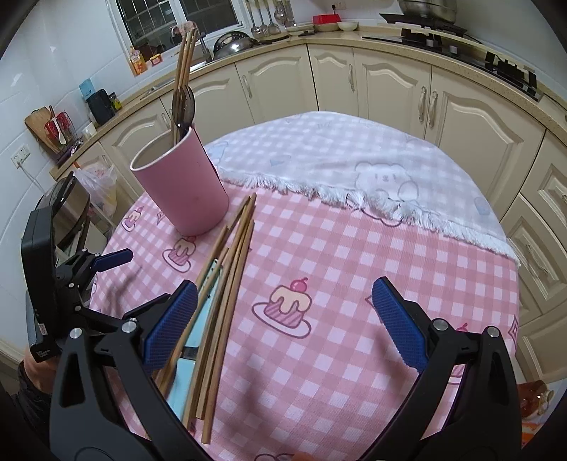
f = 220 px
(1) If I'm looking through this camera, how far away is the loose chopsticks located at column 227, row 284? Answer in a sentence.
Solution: Seen from the camera, the loose chopsticks located at column 227, row 284 lie at a depth of 19.4 cm.
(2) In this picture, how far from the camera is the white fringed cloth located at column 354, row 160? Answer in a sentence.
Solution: Looking through the camera, the white fringed cloth located at column 354, row 160 is about 26.8 cm away.
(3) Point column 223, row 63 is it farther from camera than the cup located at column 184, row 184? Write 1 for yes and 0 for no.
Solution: 1
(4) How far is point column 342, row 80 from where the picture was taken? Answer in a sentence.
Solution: Point column 342, row 80 is at a depth of 90.1 cm.
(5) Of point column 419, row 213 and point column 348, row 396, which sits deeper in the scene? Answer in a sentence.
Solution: In this photo, of point column 419, row 213 and point column 348, row 396, the more distant one is point column 419, row 213.
